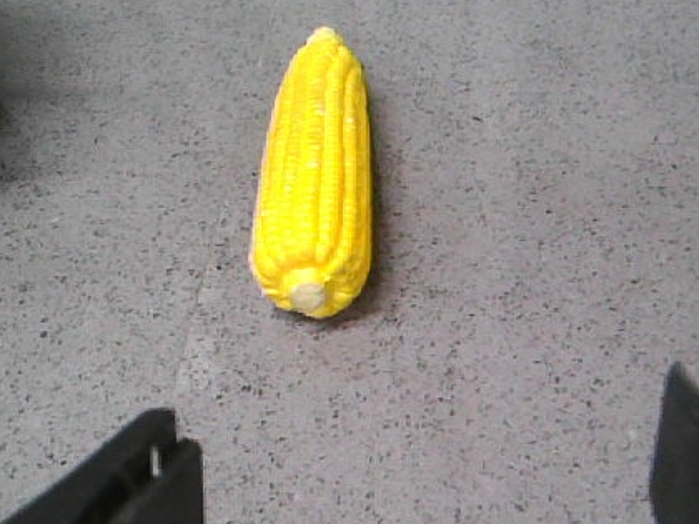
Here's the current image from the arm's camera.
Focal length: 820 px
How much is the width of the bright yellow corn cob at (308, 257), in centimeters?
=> My estimate is 4.7 cm.
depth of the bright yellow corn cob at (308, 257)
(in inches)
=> Estimated at 12.3 in.
